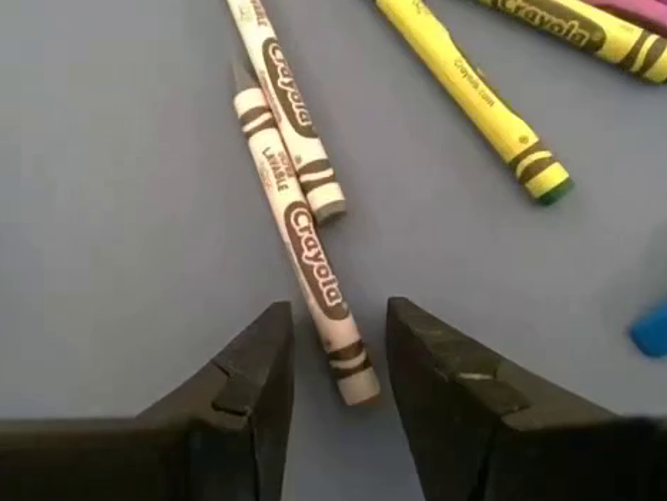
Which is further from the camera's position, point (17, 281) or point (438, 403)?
point (17, 281)

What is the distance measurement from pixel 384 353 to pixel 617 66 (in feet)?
0.30

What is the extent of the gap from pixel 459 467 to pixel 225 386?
0.04m

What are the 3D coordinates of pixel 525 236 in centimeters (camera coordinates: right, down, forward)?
(4.5, -0.3, 11.3)

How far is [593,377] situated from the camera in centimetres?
10.8

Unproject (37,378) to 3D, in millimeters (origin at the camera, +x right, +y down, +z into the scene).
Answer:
(-71, 31, 105)

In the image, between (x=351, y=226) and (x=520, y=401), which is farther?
(x=351, y=226)

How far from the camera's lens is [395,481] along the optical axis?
0.338 ft

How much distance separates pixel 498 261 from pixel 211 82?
0.277 ft

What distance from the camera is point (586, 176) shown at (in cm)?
11.6

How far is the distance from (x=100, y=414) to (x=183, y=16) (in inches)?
4.10

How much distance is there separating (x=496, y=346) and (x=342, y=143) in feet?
0.20

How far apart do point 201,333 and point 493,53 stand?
0.10 metres

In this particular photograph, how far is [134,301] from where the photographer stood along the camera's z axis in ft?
0.36

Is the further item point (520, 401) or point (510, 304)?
point (510, 304)

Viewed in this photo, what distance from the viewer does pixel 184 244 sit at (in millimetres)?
111

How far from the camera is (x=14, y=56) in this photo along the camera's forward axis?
0.391ft

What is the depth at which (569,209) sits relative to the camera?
115mm

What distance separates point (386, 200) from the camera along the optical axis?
114mm

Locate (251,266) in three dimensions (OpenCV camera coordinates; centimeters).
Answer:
(-2.0, 0.4, 11.1)

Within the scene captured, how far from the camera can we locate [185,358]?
106mm
